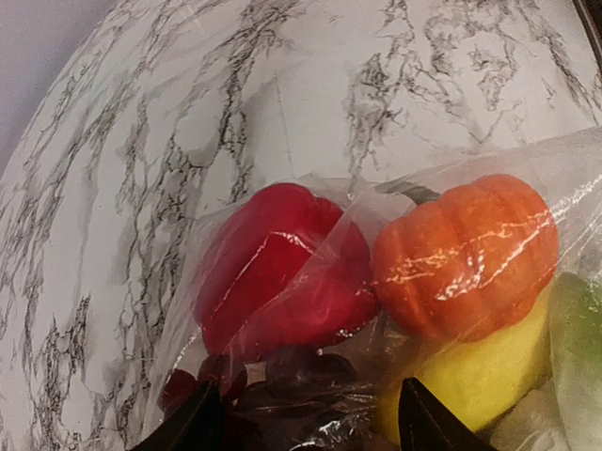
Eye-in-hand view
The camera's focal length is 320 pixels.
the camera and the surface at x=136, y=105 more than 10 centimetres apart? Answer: yes
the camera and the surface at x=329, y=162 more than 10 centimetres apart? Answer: yes
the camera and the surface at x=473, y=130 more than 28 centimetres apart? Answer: no
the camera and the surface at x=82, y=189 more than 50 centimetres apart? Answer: no
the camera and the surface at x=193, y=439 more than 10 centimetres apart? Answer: no
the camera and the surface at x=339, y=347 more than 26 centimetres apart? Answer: no
